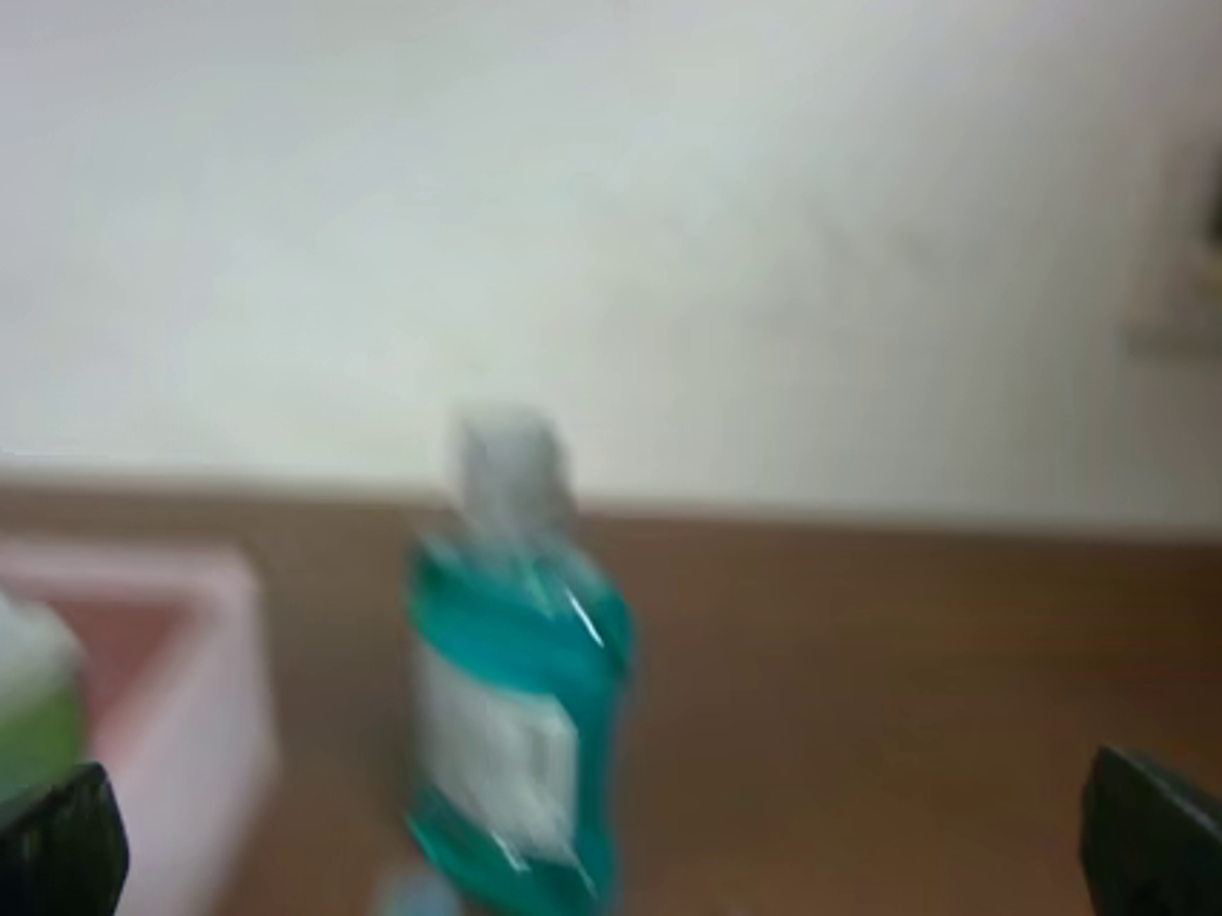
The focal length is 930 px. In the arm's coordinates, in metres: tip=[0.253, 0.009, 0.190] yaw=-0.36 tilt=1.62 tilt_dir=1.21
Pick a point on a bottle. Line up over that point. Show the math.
Bottle: at (516, 605)
Going straight down, the gripper lands: below the image
Offset right in the image: about -0.014 m
Offset up in the image: about 0.159 m
Image right, in the arm's axes = (cos(yaw), sin(yaw)) = (cos(-0.36), sin(-0.36)) = (0.936, -0.352)
Image up, in the arm's axes = (-sin(yaw), cos(yaw)) = (0.352, 0.936)
Move = offset right * image right + offset up * image up = -0.014 * (0.936, -0.352) + 0.159 * (0.352, 0.936) = (0.043, 0.154) m
Goal = tip + move = (0.253, 0.009) + (0.043, 0.154) = (0.296, 0.163) m
Distance to move = sqrt(0.043^2 + 0.154^2) = 0.160 m
Already lined up (within 0.02 m)? 0.160 >= 0.02, so no
